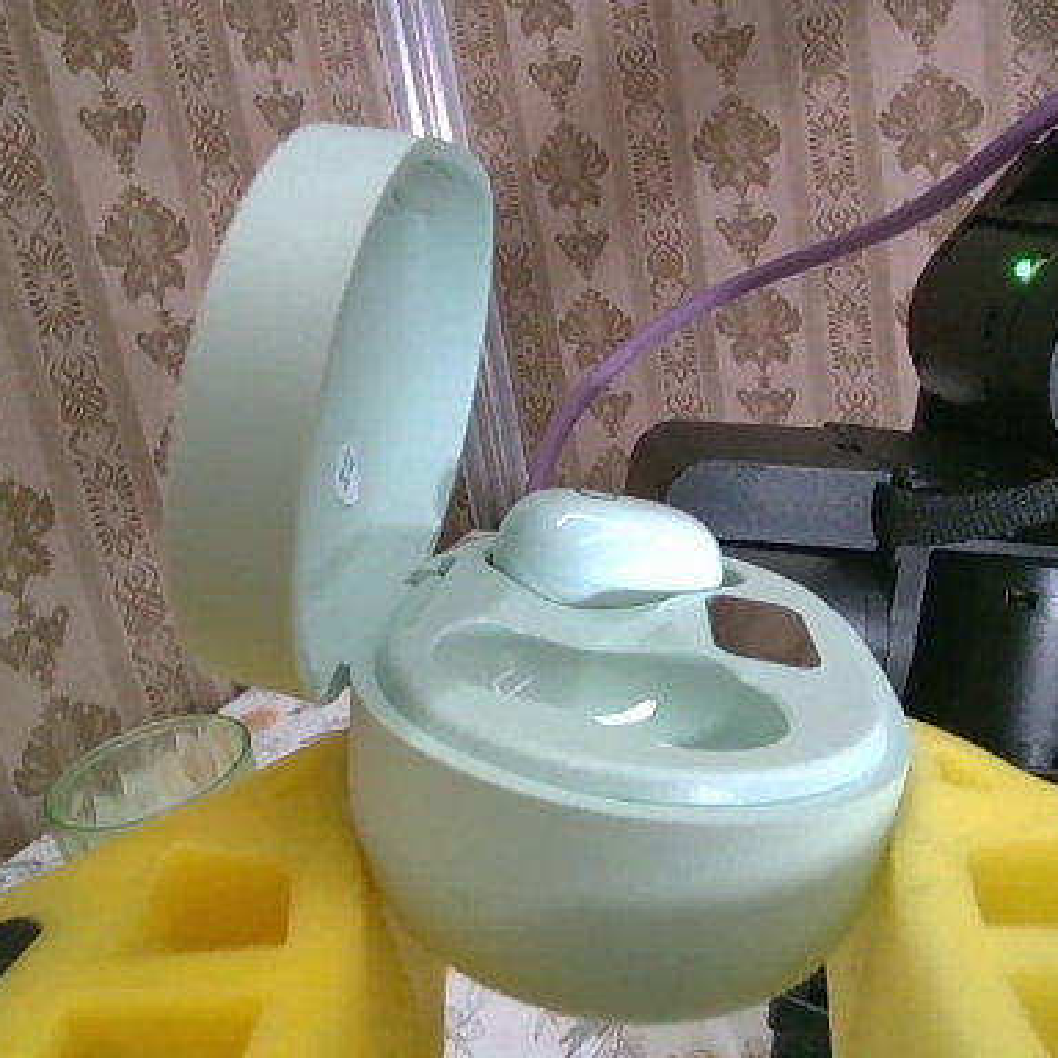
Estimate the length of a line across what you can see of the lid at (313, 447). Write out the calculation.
Physical size ≈ 4.0 cm
Opposite edges: (259, 684), (386, 133)
Apparent size = √((386 − 259)² + (684 − 133)²) = 565 px
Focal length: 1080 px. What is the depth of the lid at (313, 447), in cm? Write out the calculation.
Distance = focal length × physical size ÷ apparent size = 1080 × 4.0 ÷ 565 = 7.6 cm
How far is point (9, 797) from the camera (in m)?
0.578
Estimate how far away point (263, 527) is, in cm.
6.8
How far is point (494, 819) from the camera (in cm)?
6.0
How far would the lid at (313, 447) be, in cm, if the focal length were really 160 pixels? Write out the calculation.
Distance = focal length × physical size ÷ apparent size = 160 × 4.0 ÷ 565 = 1.1 cm
